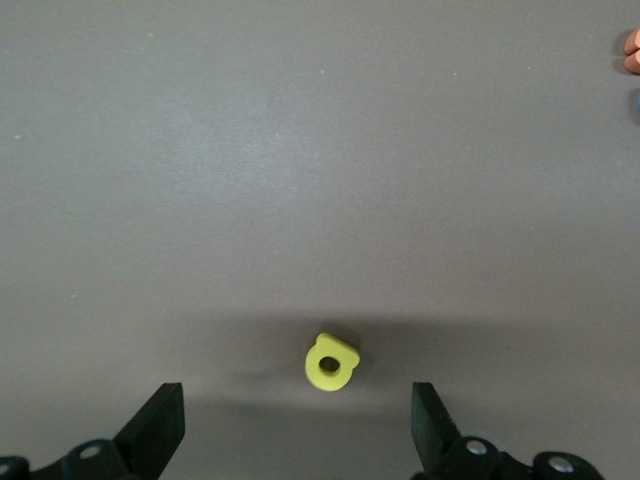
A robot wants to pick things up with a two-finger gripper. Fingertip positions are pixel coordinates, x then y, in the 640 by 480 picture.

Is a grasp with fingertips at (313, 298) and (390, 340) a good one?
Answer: No

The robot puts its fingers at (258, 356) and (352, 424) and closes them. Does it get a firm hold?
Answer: No

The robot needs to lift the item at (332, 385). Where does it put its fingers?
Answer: [[290, 341], [368, 382]]

